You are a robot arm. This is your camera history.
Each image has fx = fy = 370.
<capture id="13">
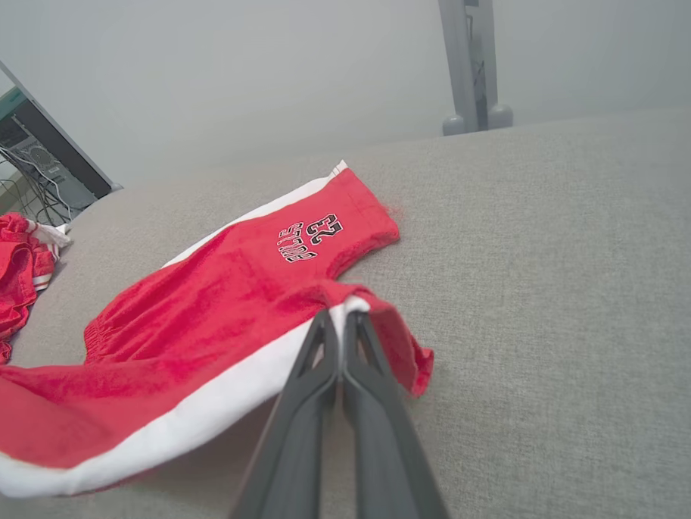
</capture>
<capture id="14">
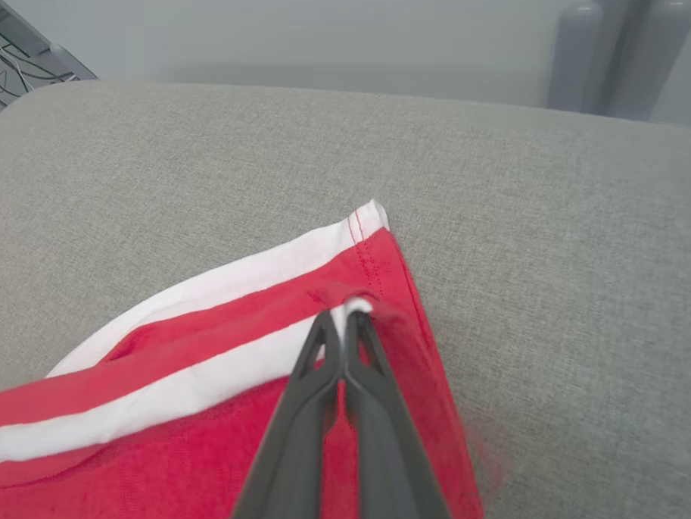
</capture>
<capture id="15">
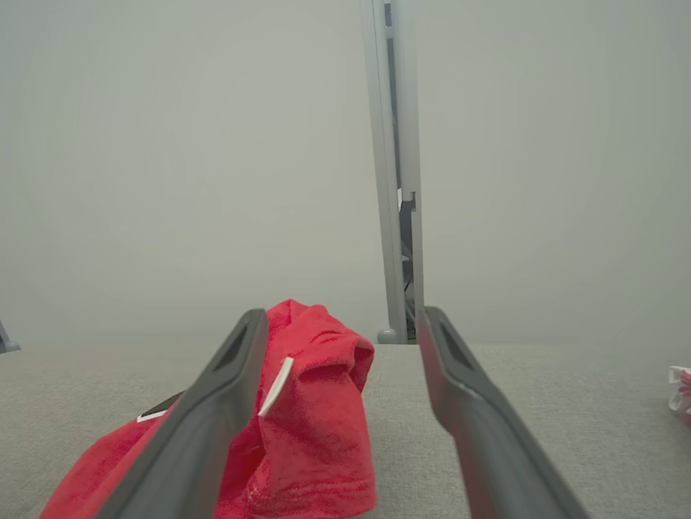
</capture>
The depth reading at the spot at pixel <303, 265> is 71.3cm.
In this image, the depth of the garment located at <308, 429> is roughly 17.3cm.
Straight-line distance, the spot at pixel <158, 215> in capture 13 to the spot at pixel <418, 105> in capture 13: 46.5cm.
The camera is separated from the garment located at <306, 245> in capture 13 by 32.1cm.
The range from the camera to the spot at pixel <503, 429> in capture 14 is 16.8cm.
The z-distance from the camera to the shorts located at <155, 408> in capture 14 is 18.5cm.
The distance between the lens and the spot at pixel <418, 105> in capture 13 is 66.2cm.
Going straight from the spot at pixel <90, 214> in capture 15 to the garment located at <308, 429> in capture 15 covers 76.2cm.
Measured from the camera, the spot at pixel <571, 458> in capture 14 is 15.8cm away.
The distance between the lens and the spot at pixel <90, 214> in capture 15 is 73.0cm.
